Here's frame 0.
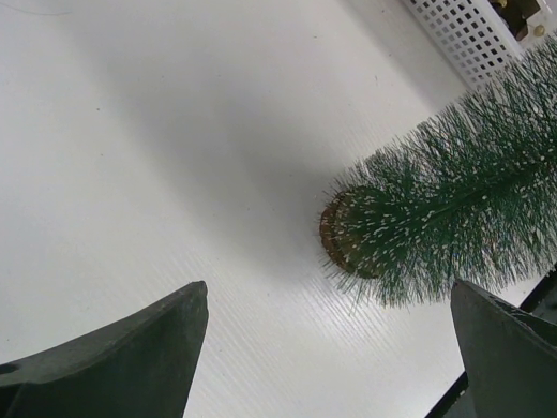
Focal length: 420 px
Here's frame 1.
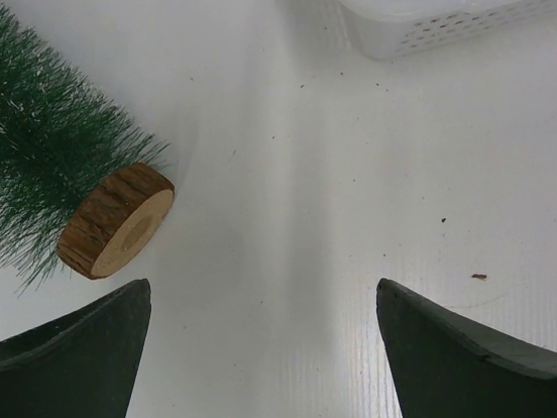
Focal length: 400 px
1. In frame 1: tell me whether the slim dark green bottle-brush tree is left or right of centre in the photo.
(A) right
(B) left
(B) left
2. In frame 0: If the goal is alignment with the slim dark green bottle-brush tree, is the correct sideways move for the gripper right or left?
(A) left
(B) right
(B) right
